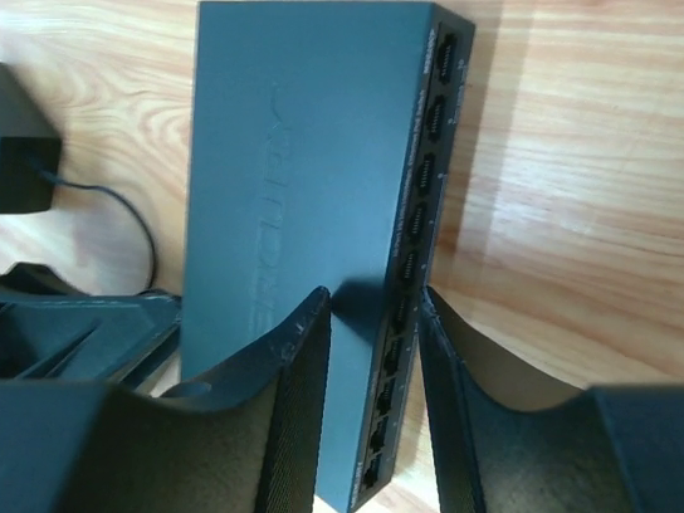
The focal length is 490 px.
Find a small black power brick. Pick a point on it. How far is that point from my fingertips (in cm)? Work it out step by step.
Where the fingertips would meet: at (374, 301), depth: about 14.9 cm
Small black power brick: at (13, 161), depth: about 29.4 cm
Ahead = object depth - fingertip depth = 29.4 - 14.9 = 14.5 cm
Right of the fingertips: about -22.2 cm
Down from the fingertips: about -6.5 cm
Total distance = sqrt(ahead^2 + right^2 + down^2) = sqrt(14.5^2 + (-22.2)^2 + (-6.5)^2) = 27.3 cm
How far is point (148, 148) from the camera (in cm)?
25.2
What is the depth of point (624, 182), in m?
0.12
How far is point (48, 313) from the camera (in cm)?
21.3
